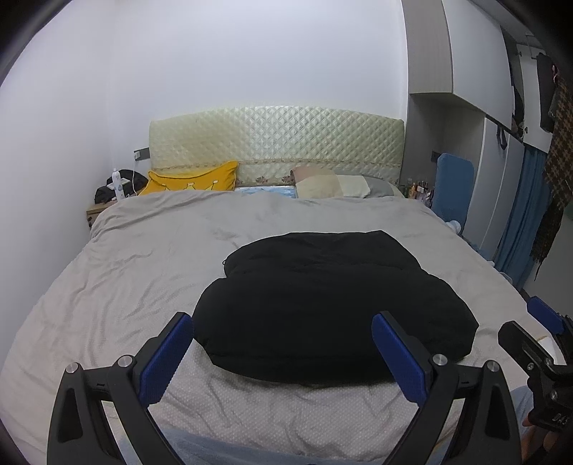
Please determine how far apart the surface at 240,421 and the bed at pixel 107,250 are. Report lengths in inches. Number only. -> 31.0
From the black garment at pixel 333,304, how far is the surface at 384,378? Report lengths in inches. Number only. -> 7.5
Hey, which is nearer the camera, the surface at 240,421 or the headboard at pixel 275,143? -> surface at 240,421
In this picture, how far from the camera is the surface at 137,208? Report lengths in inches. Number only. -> 36.0
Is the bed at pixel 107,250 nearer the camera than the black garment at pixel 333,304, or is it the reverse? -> black garment
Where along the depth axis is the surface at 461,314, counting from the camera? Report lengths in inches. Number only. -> 11.8
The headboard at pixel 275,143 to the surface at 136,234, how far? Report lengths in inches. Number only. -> 37.8
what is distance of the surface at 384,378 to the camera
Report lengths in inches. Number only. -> 12.5
